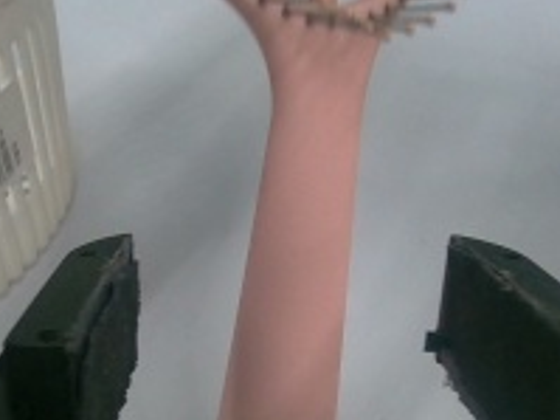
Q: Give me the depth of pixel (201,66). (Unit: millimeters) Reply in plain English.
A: Pixel (201,66) has a depth from the camera of 329 mm.
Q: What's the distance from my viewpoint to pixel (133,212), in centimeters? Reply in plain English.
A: From the viewpoint of this photo, pixel (133,212) is 24.4 cm away.
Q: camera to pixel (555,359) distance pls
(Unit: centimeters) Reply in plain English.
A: Relative to the camera, pixel (555,359) sits at a depth of 7.4 cm.
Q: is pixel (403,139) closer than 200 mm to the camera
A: no
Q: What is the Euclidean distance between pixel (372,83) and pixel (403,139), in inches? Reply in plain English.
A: The vector from pixel (372,83) to pixel (403,139) has a length of 1.9 in.
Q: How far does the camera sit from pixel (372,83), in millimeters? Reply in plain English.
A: Looking through the camera, pixel (372,83) is about 330 mm away.
